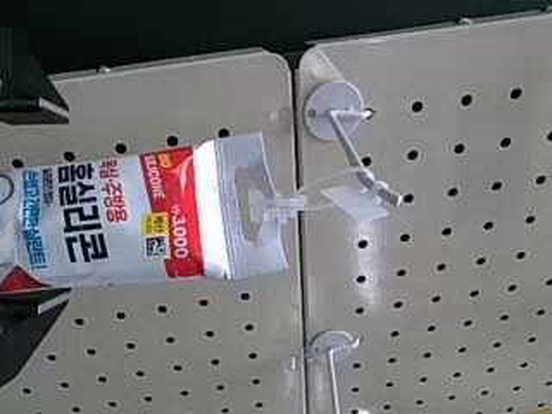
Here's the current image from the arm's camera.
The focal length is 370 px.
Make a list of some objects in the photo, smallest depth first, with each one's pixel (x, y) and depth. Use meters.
- white pegboard hook: [335, 109], 0.207 m
- white pegboard hook: [330, 347], 0.285 m

